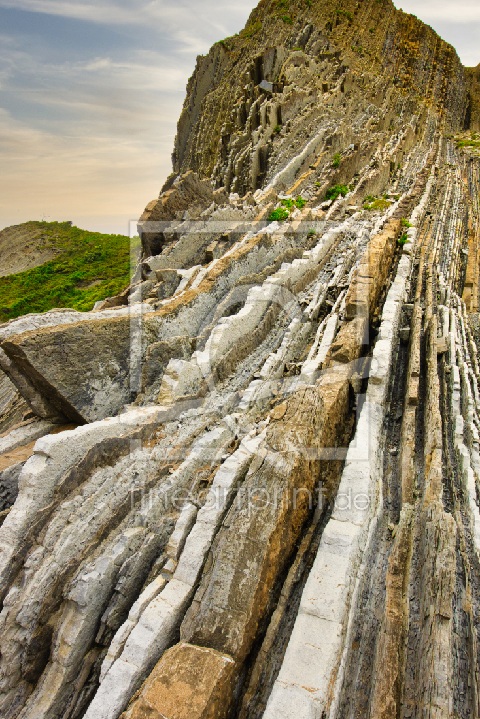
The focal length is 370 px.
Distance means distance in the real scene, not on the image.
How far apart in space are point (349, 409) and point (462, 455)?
1558mm

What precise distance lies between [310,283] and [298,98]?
58.0 ft

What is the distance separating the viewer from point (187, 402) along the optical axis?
594cm

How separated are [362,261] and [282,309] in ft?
6.83

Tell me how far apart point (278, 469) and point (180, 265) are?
8.94 meters

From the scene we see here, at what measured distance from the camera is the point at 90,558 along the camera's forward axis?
4.19 meters

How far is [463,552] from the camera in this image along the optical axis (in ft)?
11.3

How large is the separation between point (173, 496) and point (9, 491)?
2.43m

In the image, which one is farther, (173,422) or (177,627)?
(173,422)

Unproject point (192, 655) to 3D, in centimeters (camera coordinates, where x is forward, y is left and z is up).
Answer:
(301, 39, -248)

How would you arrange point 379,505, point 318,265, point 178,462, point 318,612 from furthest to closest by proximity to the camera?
1. point 318,265
2. point 178,462
3. point 379,505
4. point 318,612

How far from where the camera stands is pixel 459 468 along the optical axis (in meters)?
4.30

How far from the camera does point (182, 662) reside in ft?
9.75

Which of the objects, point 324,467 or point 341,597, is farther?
point 324,467

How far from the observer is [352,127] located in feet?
70.8

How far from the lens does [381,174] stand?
54.2ft

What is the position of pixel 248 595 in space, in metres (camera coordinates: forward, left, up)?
(3.30, -0.08, -2.17)

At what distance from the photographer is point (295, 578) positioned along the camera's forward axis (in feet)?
11.9

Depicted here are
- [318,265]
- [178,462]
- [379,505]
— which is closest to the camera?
[379,505]

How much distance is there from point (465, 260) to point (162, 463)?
11.7 m

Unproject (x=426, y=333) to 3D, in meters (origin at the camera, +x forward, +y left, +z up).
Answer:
(6.71, -3.45, 0.48)

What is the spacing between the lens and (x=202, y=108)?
108 feet
